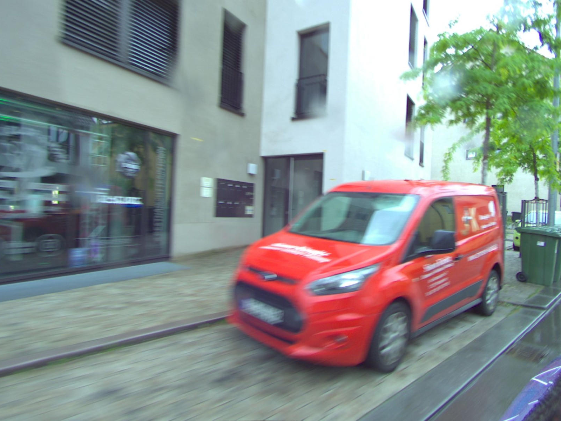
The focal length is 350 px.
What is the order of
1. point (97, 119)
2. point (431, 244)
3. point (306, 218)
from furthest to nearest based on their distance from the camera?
point (97, 119)
point (306, 218)
point (431, 244)

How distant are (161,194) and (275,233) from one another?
3841 mm

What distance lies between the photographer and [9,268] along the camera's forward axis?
5.80 m

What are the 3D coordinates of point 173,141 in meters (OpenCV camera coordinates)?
(-2.29, -1.43, 7.34)

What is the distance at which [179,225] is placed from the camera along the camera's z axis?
741 cm

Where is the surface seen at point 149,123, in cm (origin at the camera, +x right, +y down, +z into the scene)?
(-257, -164, 668)

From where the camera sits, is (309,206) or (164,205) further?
(164,205)

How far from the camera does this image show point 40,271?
5438 mm

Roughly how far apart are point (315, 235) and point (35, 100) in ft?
15.1

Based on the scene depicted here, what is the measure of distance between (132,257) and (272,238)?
463cm

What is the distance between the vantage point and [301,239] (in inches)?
149

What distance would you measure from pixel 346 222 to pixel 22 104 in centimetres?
523

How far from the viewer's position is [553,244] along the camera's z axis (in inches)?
270

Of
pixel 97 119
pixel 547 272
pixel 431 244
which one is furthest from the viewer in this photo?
pixel 547 272

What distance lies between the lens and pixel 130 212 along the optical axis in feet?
39.5

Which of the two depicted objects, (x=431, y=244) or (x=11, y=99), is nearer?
(x=431, y=244)

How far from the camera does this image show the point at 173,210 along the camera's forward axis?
24.1 feet

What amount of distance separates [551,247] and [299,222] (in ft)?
17.8

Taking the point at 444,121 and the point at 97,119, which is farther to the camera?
the point at 444,121

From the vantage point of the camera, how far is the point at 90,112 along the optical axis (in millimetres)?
5753

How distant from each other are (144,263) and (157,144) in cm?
265

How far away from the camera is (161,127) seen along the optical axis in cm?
693

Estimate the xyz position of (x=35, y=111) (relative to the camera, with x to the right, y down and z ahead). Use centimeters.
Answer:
(-393, -152, 539)
